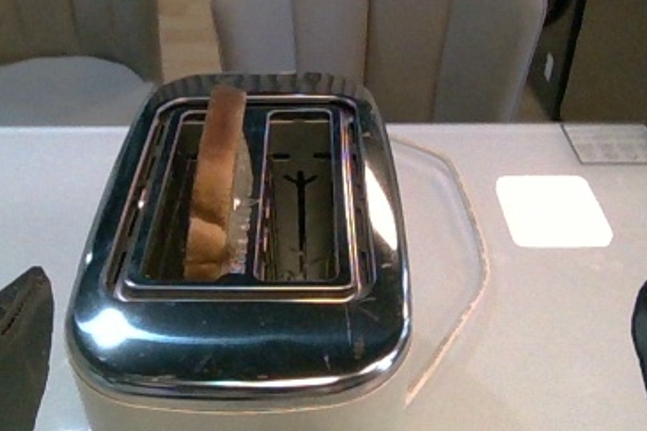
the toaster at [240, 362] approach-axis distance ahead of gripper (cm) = 12.1
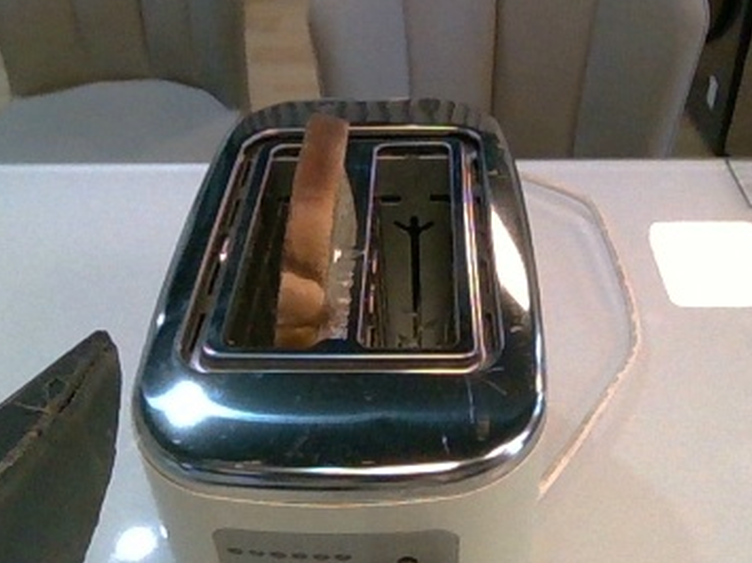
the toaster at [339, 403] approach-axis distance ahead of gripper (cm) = 13.7
